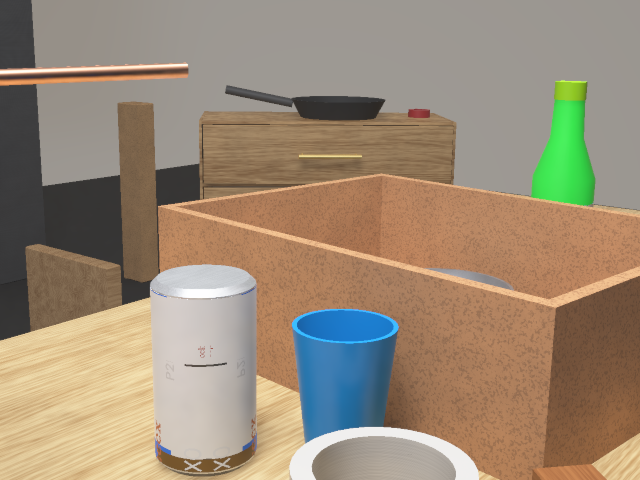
What distance separates the spot at pixel (316, 300) from the camera? Answer in a sentence.
Looking through the camera, the spot at pixel (316, 300) is about 0.644 m away.
For the log: distance between the can seen at (204, 368) and the cup seen at (343, 368)? Answer in a sentence.
The cup seen at (343, 368) lies at a distance from the can seen at (204, 368) of about 0.084 m.
Compared with the can seen at (204, 368), is the spot at pixel (22, 362) closer to the camera?
no
please estimate depth for the cup seen at (343, 368)
Answer in a sentence.
The cup seen at (343, 368) lies at roughly 0.525 m from the camera.
what is distance of the spot at pixel (286, 331) to the camera
Answer in a sentence.
The estimated depth of the spot at pixel (286, 331) from the camera is 0.674 m.
whether the spot at pixel (485, 468) is farther from the viewer than the spot at pixel (245, 114)
no
